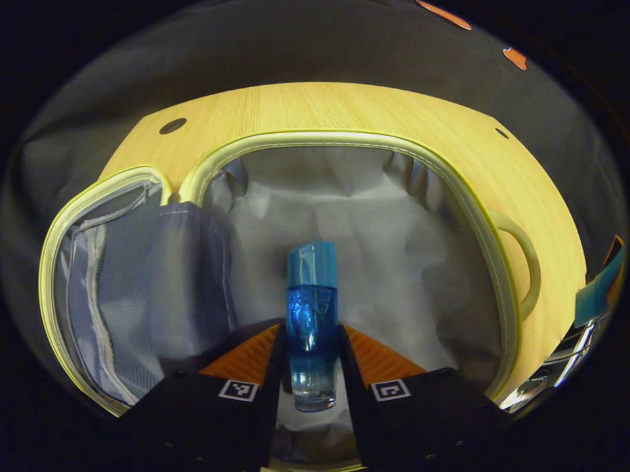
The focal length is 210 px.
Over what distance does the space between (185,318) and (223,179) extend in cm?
12.9

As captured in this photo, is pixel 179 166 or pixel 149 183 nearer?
pixel 149 183

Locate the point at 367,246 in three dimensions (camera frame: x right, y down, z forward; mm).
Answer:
(47, 11, 182)

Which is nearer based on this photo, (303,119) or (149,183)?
(149,183)

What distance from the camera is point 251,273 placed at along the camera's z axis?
0.164 meters

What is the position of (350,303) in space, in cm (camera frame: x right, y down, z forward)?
(2.8, 6.2, 15.9)

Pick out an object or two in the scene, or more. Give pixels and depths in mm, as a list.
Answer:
- bottle (311, 314): 122 mm
- open grey-lined suitcase (363, 139): 167 mm

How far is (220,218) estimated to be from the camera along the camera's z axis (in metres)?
0.170

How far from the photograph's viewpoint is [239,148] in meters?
0.160

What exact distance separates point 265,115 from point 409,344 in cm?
41.1

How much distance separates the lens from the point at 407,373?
7.1 centimetres

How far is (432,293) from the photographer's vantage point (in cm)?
15.9

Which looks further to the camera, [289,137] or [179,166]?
[179,166]

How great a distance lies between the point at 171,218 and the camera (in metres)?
0.119

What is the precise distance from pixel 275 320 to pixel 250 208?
0.115m

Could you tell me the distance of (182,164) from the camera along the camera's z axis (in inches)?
9.41

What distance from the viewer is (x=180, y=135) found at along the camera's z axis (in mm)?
274

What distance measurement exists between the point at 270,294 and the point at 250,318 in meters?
0.028
